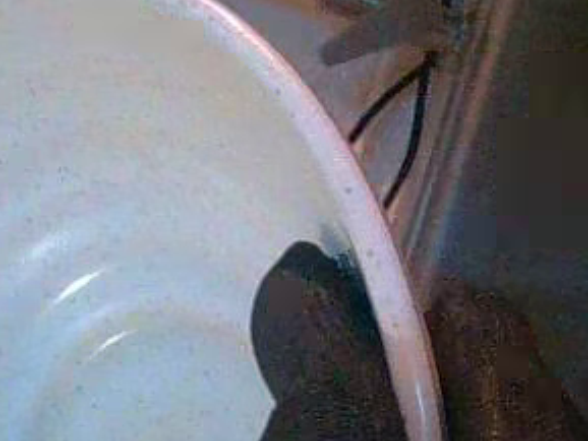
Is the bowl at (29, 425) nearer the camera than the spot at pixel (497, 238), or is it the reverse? bowl at (29, 425)
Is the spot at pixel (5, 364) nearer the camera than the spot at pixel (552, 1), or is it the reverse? spot at pixel (5, 364)
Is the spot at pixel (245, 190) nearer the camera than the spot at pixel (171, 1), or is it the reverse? spot at pixel (171, 1)
